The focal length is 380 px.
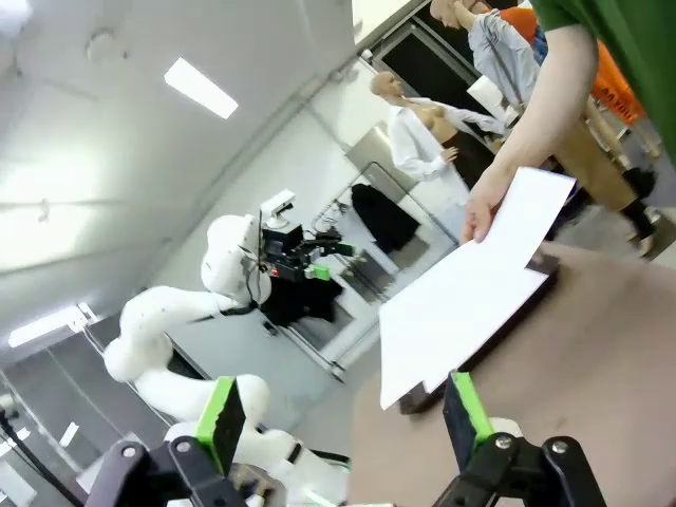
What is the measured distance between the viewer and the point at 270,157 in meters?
4.583

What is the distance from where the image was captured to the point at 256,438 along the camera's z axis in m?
0.797

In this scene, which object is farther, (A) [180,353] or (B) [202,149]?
(A) [180,353]

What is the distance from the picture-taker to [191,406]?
83.9cm

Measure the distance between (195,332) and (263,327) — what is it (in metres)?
0.994

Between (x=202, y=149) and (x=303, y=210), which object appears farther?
(x=303, y=210)

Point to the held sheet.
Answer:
[465,297]

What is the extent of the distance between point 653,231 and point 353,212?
11.535 feet

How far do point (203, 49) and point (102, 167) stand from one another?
1.068 metres

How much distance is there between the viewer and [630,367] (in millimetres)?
310

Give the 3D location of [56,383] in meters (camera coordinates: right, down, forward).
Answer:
(-2.747, 1.143, 2.823)

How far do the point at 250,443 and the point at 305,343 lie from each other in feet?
14.130

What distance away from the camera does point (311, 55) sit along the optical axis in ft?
11.598

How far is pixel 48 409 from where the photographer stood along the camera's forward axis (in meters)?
2.552

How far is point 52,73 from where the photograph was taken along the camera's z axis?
1.218 meters

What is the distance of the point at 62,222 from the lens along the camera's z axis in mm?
2227

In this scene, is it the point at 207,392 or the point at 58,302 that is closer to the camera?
the point at 207,392

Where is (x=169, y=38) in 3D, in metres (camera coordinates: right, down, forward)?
(-0.985, -1.322, 1.763)
